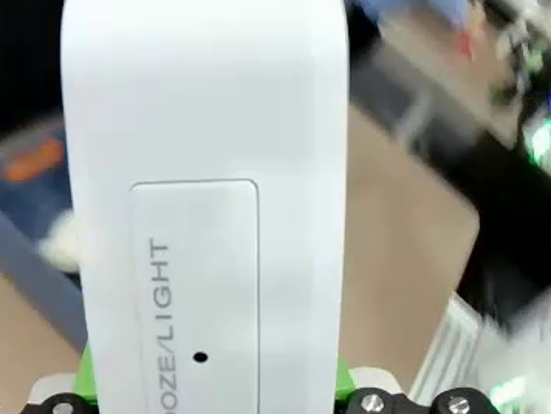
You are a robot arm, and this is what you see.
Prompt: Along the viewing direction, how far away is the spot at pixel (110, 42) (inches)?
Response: 3.4 in

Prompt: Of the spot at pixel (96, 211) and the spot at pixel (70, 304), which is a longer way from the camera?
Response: the spot at pixel (70, 304)

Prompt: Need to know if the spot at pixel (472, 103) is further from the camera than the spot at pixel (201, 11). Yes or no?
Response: yes

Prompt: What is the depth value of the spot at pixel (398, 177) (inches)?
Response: 40.0 in

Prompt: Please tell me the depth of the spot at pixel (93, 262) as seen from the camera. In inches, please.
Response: 3.7 in

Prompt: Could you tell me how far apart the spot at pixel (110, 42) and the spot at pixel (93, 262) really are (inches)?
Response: 1.5 in

